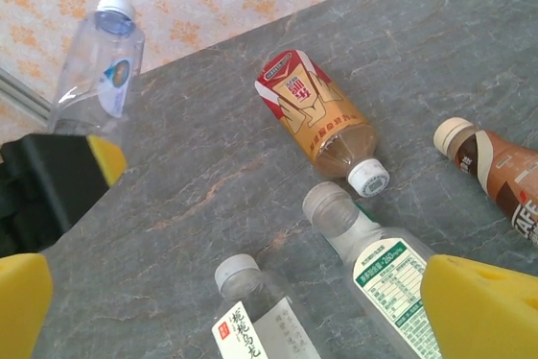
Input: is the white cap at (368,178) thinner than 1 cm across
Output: no
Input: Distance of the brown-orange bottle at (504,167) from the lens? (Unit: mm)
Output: 254 mm
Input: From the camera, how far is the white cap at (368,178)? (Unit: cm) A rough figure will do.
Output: 30 cm
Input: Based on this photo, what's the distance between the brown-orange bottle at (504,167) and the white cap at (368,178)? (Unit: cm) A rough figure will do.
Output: 9 cm
